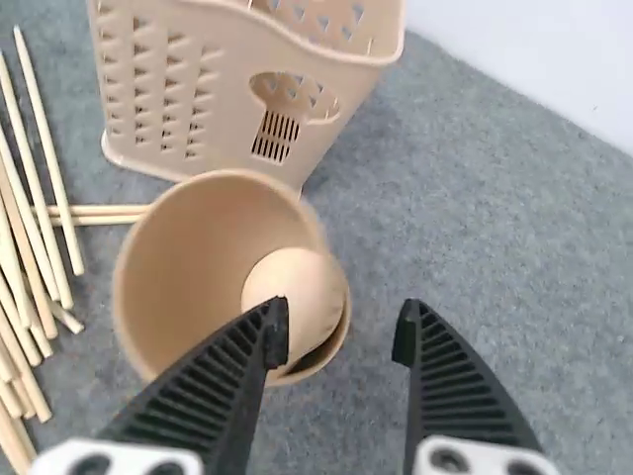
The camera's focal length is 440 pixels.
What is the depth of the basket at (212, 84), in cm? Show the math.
Real size ≈ 14.7 cm
Opposite edges: (101, 95), (367, 95)
Size in the image = 367 - 101 = 266 px
Distance from the camera = focal length * real size / size in the image = 440 * 14.7 / 266 = 24.3 cm
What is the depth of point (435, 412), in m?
0.088
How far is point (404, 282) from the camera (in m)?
0.355
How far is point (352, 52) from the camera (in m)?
0.267
